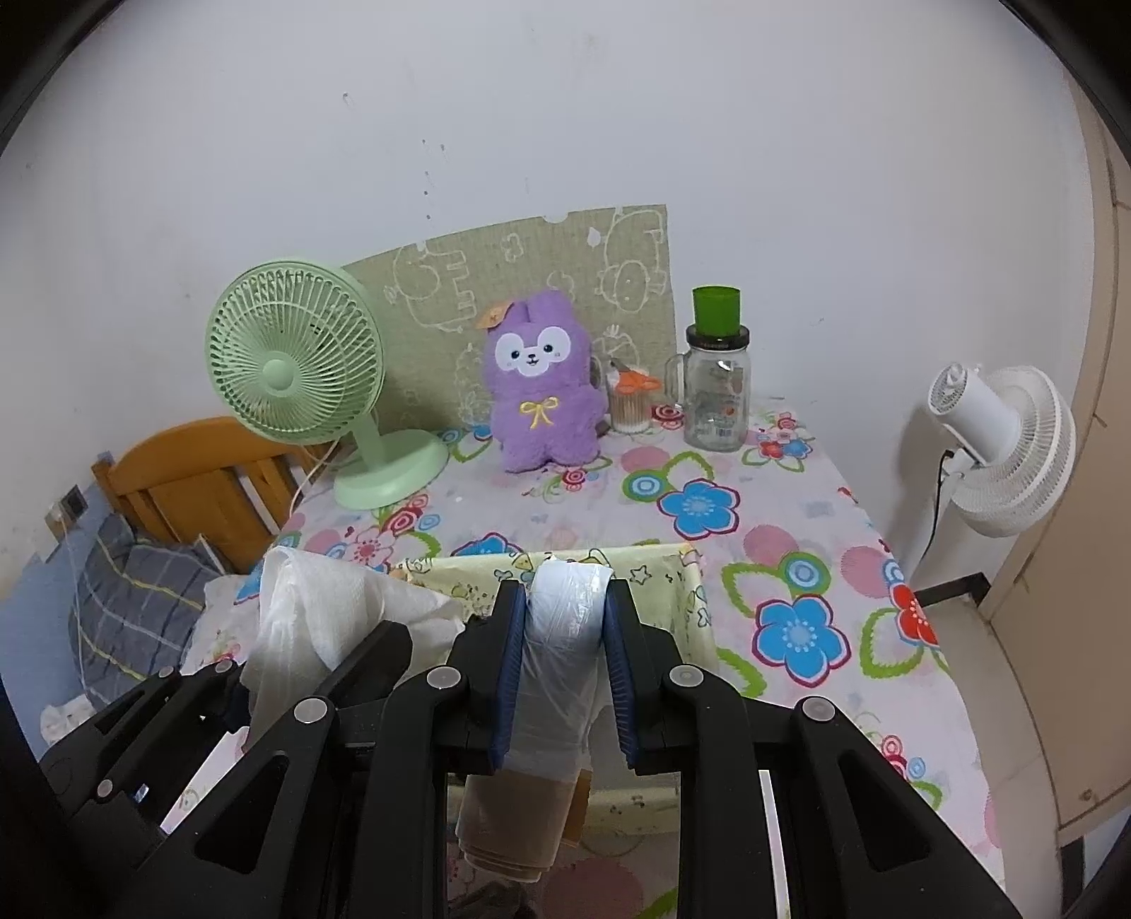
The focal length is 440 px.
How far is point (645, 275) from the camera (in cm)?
51.0
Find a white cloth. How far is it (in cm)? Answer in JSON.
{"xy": [319, 604], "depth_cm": 10.3}
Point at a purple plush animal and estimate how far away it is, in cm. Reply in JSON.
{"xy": [548, 410], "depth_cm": 48.5}
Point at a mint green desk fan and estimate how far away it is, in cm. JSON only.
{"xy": [296, 358], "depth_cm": 35.2}
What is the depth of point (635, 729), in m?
0.07
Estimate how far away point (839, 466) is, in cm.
65.4
